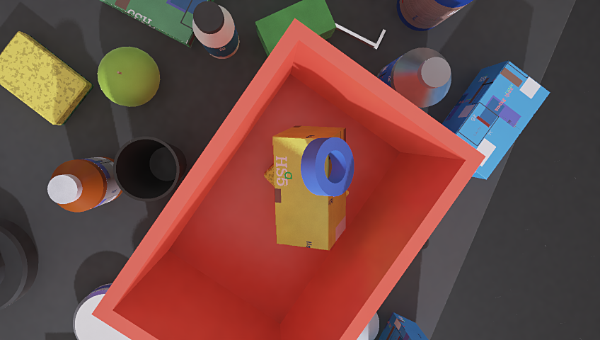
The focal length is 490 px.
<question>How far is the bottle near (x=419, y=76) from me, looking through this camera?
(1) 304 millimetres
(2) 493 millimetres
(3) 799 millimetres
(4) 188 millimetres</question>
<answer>2</answer>
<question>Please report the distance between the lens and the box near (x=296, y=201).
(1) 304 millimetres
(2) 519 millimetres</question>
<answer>2</answer>
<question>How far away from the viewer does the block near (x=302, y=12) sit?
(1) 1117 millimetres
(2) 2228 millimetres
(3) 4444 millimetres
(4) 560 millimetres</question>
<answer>4</answer>
